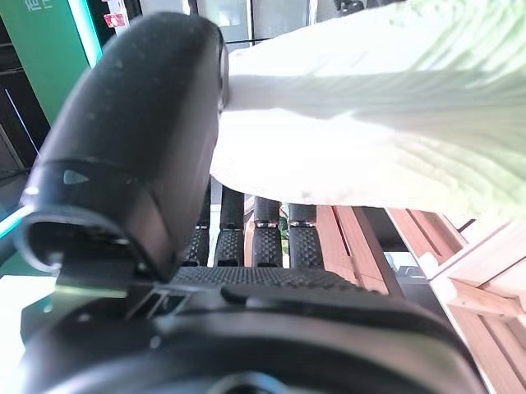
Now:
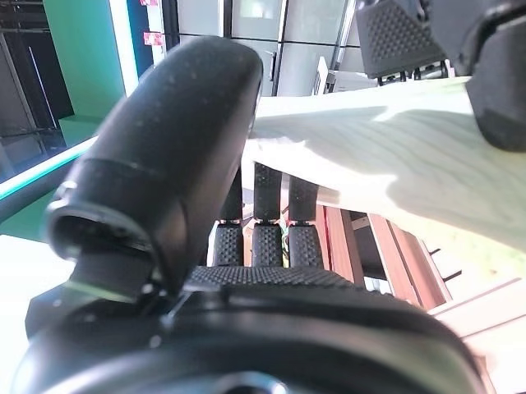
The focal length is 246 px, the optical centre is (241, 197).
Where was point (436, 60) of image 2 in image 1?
out of view
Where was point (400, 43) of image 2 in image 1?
out of view
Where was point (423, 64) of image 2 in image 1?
out of view
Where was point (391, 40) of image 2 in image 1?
out of view
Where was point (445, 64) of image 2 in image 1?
out of view
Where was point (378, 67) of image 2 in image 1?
out of view
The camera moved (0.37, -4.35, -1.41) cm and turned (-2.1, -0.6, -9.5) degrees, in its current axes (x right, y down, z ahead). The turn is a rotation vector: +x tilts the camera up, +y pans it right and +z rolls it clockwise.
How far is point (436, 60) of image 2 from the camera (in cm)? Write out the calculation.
In image 1: out of view, so can't triangulate
Estimated depth ≈ 13.8 cm
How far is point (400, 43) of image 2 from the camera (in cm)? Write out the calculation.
In image 1: out of view, so can't triangulate
Estimated depth ≈ 14.1 cm
